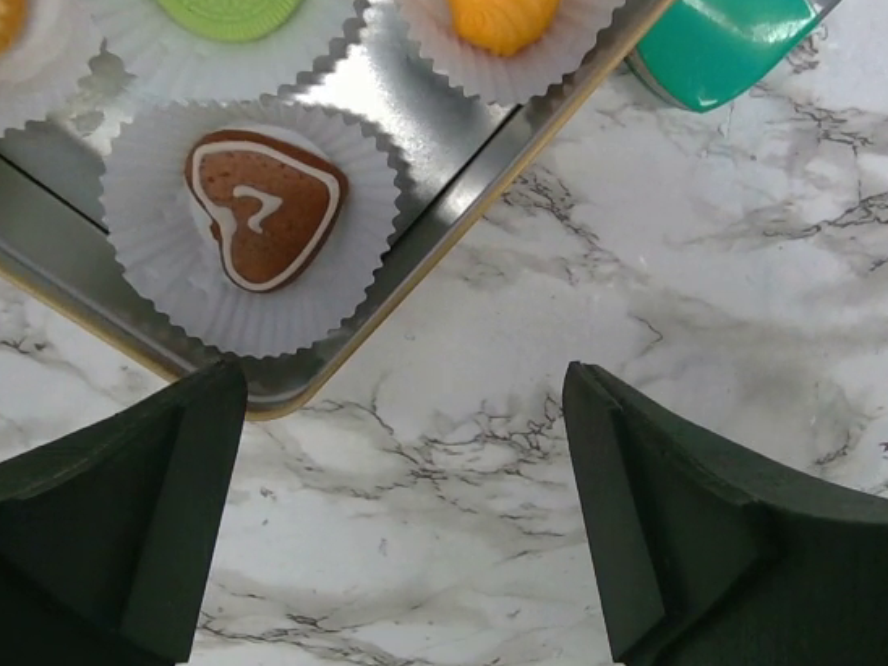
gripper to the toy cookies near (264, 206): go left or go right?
left
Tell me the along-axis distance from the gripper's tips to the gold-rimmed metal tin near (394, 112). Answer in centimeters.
9.0 cm
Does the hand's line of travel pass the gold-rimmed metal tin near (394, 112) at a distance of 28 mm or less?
yes
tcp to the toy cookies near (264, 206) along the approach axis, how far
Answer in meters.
0.063 m
